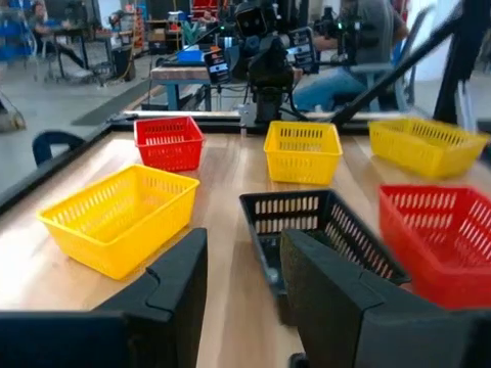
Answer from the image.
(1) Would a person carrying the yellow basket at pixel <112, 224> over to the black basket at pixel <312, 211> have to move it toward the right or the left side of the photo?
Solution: right
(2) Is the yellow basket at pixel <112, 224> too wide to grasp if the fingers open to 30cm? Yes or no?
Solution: no
